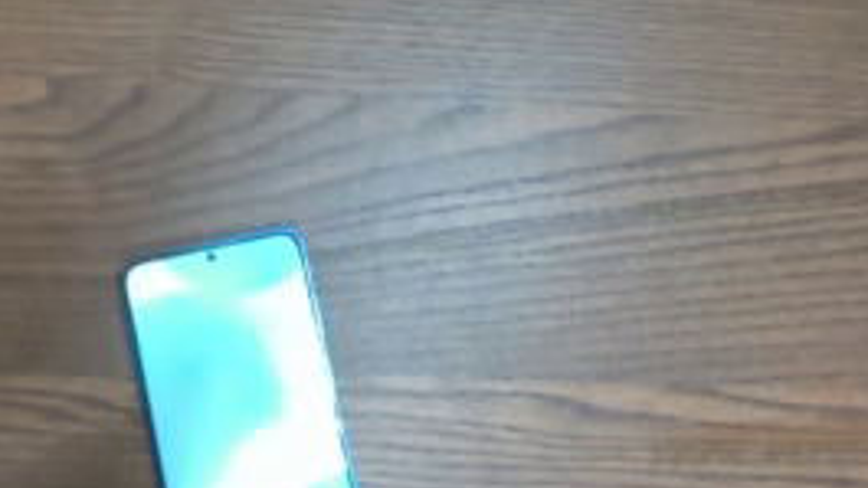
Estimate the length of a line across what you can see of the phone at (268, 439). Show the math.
True span: about 7.3 cm
Endpoints: (159, 461), (338, 425)
Span in the image = sqrt((338 - 159)^2 + (461 - 425)^2) = 183 px
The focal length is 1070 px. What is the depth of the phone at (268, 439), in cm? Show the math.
Depth = focal length * true span / span in the image = 1070 * 7.3 / 183 = 42.7 cm
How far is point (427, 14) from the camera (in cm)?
47.8
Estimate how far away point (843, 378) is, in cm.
47.4
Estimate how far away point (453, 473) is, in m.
0.444
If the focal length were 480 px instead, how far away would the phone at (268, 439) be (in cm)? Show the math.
Depth = focal length * true span / span in the image = 480 * 7.3 / 183 = 19.1 cm
